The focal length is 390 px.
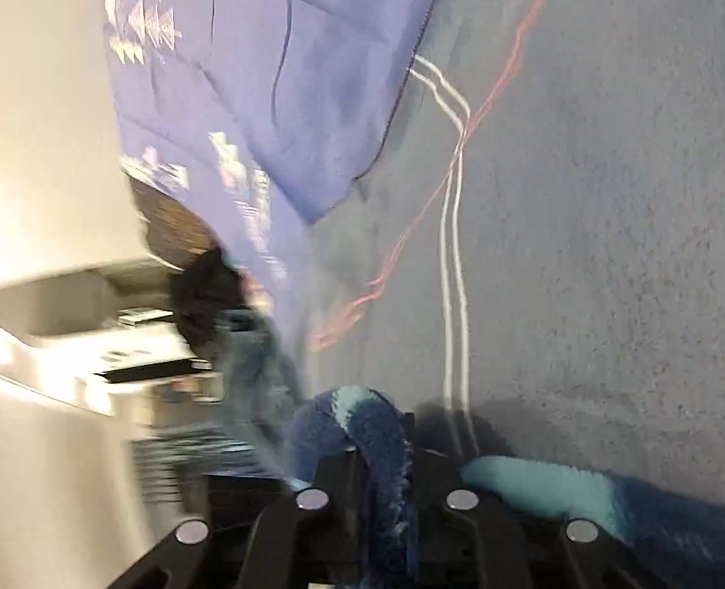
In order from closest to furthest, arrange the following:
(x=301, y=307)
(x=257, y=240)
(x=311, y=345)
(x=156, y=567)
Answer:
(x=156, y=567)
(x=311, y=345)
(x=301, y=307)
(x=257, y=240)

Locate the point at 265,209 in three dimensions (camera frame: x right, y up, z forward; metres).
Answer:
(-0.151, 0.133, 0.587)

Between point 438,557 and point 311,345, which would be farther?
point 311,345

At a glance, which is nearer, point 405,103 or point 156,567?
point 156,567

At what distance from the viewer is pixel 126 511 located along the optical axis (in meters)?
3.425

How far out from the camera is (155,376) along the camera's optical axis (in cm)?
362.3

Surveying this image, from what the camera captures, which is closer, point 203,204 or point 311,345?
point 311,345

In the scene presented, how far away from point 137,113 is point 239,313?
594mm

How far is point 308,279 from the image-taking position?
0.473 meters

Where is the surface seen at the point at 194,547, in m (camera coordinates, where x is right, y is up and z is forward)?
(-0.035, -0.050, 0.061)

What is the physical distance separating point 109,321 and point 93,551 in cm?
234.3

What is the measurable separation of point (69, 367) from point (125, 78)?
3.315 metres

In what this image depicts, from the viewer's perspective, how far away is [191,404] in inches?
164.41

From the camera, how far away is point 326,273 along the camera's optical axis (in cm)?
41.8

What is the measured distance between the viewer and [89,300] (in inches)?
122.63

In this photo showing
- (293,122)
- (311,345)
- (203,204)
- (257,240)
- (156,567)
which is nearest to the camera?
(156,567)

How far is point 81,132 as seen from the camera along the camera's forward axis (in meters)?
0.852

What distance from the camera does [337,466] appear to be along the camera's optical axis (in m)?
0.094

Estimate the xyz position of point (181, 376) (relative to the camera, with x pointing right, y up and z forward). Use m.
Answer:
(-1.958, -0.844, 3.809)

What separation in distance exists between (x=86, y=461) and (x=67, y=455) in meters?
0.329

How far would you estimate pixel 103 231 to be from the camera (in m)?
1.345

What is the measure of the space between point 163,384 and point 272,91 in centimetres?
451.5

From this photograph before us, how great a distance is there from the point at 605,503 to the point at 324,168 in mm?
391
